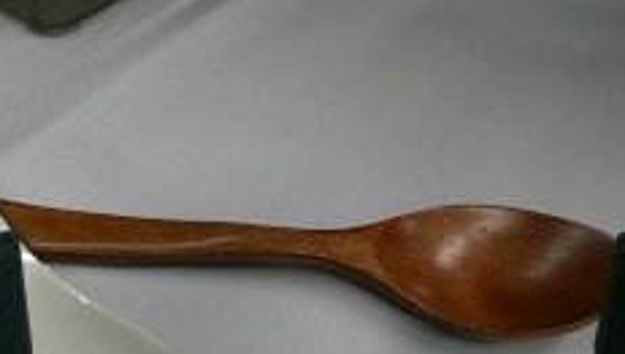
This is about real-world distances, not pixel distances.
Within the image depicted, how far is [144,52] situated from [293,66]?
5.5cm

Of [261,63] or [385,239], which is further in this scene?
[261,63]

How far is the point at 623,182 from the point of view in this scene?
0.212 m

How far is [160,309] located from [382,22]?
163 millimetres

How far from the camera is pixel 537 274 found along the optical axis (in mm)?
162

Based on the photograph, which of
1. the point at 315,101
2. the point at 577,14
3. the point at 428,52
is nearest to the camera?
the point at 315,101

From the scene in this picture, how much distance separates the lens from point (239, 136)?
0.631ft

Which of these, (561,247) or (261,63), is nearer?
(561,247)

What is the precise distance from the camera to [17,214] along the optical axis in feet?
0.488

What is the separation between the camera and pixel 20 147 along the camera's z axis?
0.564 ft

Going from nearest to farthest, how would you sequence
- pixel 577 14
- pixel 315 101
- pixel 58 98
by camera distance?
pixel 58 98 < pixel 315 101 < pixel 577 14

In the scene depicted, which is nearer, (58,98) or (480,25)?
(58,98)

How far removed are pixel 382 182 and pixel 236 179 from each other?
47 millimetres

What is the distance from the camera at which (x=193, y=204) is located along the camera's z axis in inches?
6.66

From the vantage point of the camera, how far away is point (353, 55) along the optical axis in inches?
9.27

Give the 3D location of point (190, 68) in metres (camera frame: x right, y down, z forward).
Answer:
(-0.044, -0.039, 0.212)

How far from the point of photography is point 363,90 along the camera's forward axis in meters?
0.221

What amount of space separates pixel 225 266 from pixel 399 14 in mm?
153

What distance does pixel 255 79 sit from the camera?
8.43 inches

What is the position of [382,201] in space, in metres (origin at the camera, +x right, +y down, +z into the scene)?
(0.021, 0.008, 0.184)

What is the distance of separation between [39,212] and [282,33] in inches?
4.89

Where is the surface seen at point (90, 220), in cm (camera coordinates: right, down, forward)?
(-5.9, 1.1, 15.1)

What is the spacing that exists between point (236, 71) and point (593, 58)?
15.6 centimetres
